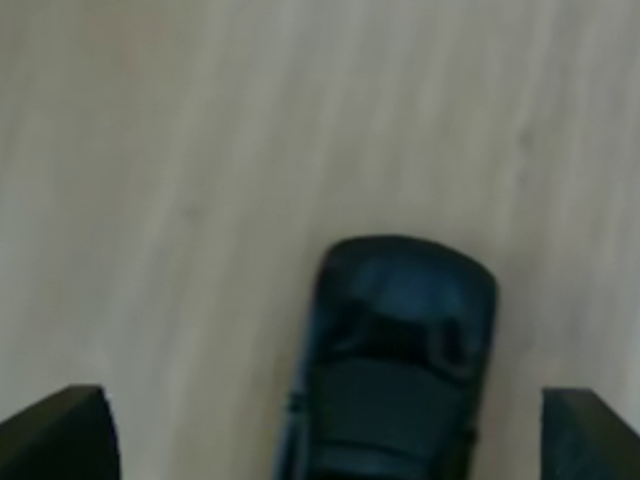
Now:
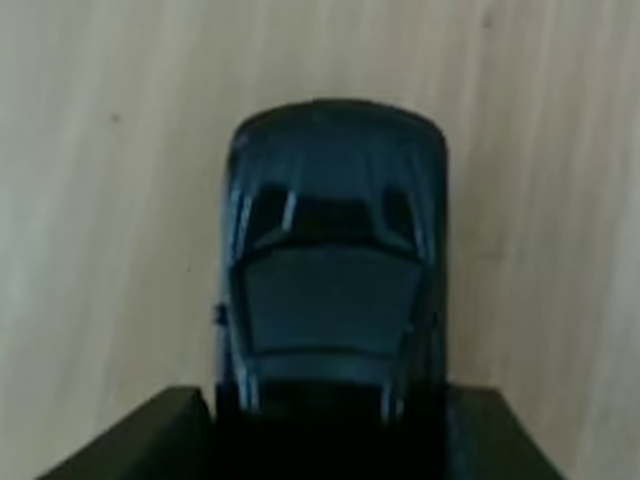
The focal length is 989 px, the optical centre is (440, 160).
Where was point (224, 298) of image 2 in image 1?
[300, 388]
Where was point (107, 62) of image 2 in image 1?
[187, 162]
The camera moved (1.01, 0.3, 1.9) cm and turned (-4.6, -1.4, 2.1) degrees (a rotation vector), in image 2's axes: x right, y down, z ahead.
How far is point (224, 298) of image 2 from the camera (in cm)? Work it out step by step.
In image 1: (300, 388)
Lens distortion: small
With the camera's turn undone = (300, 388) rotated by (4.6, 1.4, -2.1) degrees = (333, 310)
Disparity in x = 333 - 224 = 109 px
Pixels from centre = 333 - 440 = -107 px
Depth = (focal length * move right - pixels from centre * move ahead) / disparity = (989 * 1.01 - (-107) * 1.9) / 109 = (998.89 - (-203.3)) / 109 = 1202.19 / 109 = 11.0 cm
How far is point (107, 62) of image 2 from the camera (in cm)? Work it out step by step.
In image 1: (187, 162)
Lens distortion: small
With the camera's turn undone = (187, 162) rotated by (4.6, 1.4, -2.1) degrees = (211, 91)
Disparity in x = 211 - 107 = 104 px
Pixels from centre = 211 - 440 = -229 px
Depth = (focal length * move right - pixels from centre * move ahead) / disparity = (989 * 1.01 - (-229) * 1.9) / 104 = (998.89 - (-435.1)) / 104 = 1433.99 / 104 = 13.8 cm
